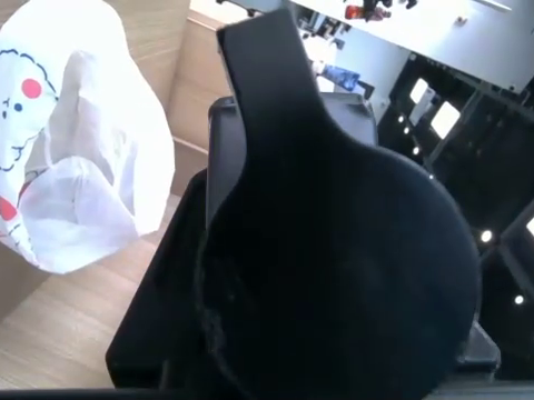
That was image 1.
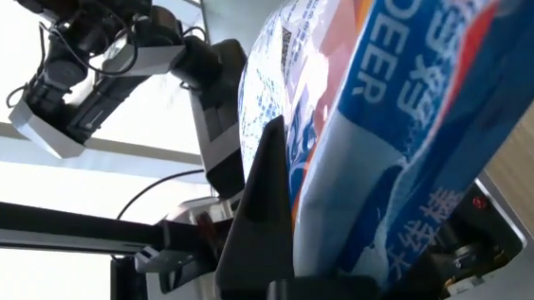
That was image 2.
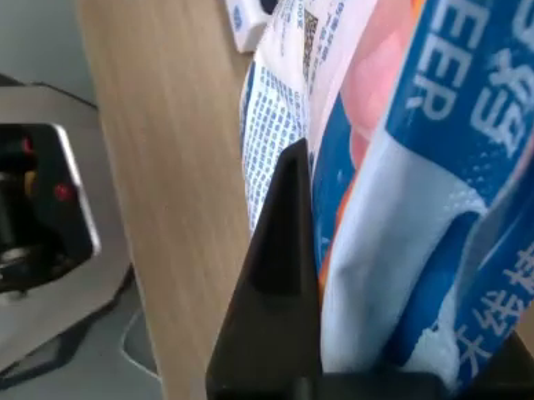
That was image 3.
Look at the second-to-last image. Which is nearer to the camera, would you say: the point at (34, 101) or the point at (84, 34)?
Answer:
The point at (84, 34)
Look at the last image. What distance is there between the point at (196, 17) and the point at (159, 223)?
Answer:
181 millimeters
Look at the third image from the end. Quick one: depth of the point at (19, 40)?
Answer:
267 millimeters
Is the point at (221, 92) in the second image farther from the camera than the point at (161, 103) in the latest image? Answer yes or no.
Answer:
Yes
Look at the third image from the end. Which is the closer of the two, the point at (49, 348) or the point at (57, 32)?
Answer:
The point at (57, 32)
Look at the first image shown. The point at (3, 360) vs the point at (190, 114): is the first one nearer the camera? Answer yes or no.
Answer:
Yes
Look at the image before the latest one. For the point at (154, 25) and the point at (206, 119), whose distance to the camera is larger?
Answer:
The point at (206, 119)
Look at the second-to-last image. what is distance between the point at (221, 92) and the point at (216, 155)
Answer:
114 millimeters
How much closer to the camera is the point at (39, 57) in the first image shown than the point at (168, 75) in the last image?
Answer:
109 millimeters
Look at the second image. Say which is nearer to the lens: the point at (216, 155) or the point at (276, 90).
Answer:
The point at (276, 90)
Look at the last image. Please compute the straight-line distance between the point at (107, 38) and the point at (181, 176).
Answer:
130 millimeters
